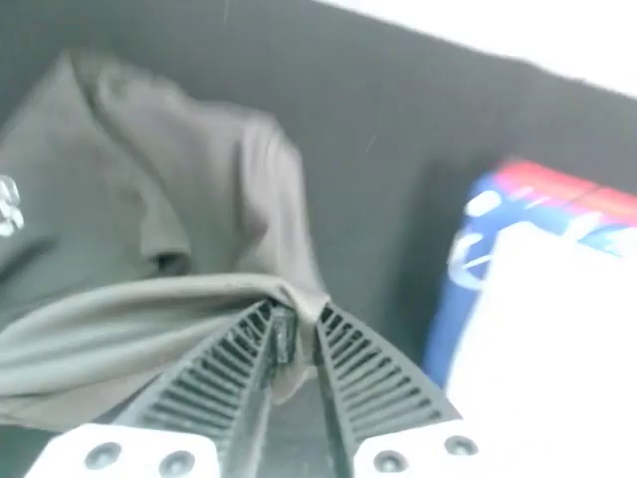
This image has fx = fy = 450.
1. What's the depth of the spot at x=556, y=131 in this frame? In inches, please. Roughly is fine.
12 in
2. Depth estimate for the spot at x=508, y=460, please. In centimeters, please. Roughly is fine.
6 cm
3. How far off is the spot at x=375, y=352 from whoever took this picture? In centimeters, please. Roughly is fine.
8 cm
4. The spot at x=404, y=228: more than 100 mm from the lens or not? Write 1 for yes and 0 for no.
1
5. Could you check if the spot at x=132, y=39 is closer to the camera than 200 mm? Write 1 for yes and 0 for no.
0
